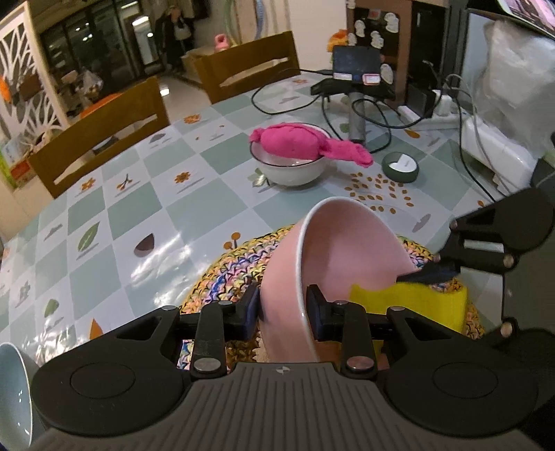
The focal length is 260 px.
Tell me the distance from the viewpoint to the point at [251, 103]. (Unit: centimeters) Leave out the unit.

58.5

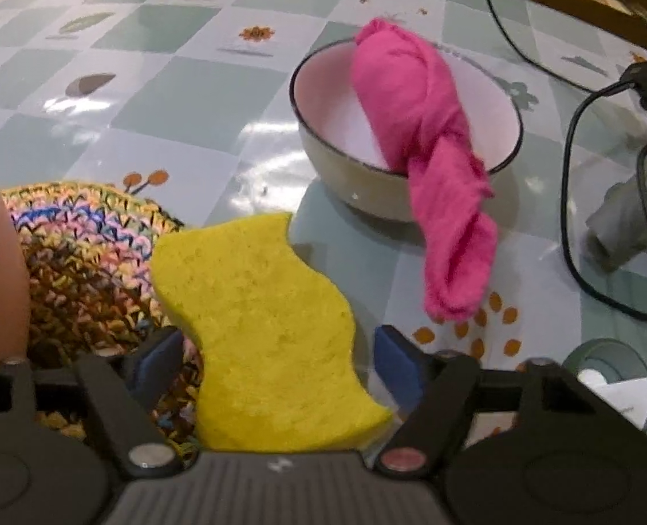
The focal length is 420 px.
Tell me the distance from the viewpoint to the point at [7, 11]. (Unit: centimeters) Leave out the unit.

38.7

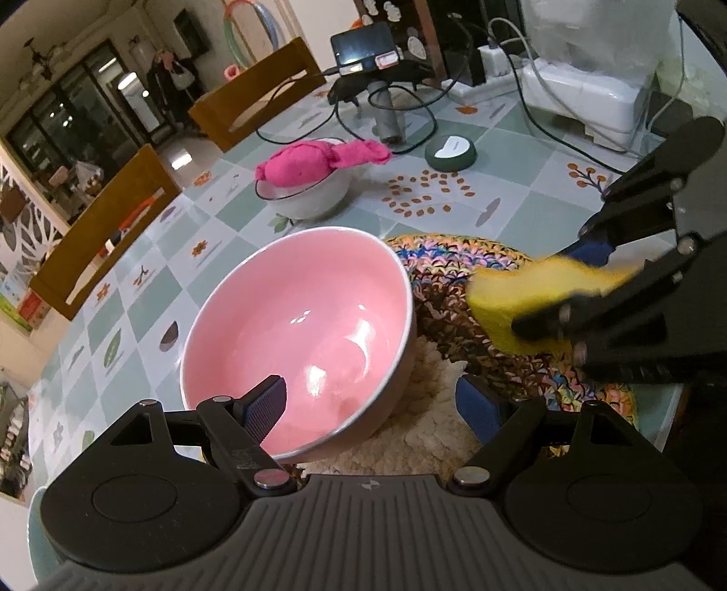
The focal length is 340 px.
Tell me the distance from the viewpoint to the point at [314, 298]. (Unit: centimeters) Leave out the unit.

25.2

